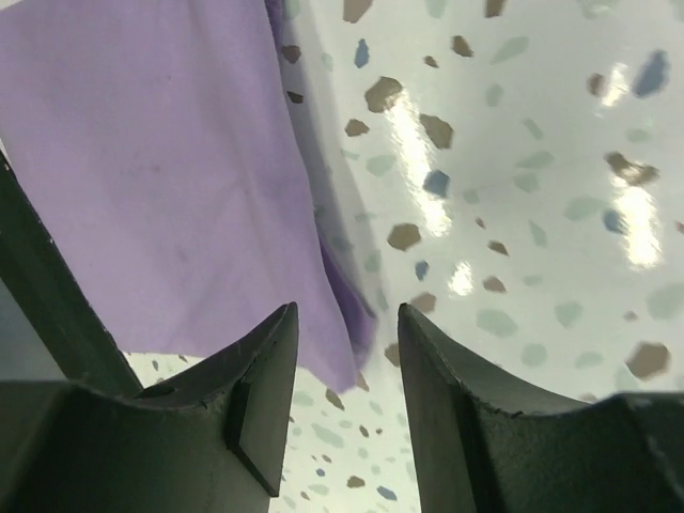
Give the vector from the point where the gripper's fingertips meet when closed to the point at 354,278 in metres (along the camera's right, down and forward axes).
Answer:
(0.004, -0.009, 0.098)

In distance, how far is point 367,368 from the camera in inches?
10.69

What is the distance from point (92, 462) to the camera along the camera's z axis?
3.8 cm

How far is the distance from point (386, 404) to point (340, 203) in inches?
5.43

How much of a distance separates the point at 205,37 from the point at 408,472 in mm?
297

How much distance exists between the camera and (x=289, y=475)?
1.181 ft

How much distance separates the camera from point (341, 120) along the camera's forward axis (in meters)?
0.210

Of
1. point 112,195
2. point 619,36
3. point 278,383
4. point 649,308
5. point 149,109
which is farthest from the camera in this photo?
point 112,195

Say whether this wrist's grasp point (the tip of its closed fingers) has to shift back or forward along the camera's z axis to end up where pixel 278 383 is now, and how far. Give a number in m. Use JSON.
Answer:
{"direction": "back", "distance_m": 0.039}

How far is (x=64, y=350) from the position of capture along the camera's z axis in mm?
424

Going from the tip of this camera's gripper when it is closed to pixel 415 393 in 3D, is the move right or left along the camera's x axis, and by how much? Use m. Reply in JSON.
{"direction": "right", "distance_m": 0.019}

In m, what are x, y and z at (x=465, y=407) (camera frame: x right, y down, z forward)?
(0.018, 0.023, 0.066)

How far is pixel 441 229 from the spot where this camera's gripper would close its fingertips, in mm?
86

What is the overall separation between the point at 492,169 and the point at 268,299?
0.151 metres

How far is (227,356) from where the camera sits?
0.096 metres

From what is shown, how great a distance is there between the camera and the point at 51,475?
0.033 metres

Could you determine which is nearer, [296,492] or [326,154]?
[326,154]

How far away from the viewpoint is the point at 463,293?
0.727ft

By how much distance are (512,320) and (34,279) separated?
42.0 centimetres

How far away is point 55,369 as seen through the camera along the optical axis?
1.475 ft

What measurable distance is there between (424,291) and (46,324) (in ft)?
1.293

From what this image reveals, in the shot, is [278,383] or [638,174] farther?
[638,174]

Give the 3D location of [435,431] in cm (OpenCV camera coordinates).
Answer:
(1.8, 3.5, 8.7)

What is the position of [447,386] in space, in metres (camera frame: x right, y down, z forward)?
(0.018, 0.023, 0.077)

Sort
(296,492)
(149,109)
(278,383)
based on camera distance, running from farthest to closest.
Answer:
(296,492)
(149,109)
(278,383)

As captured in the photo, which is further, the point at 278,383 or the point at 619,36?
the point at 619,36

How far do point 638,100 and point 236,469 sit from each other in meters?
0.183
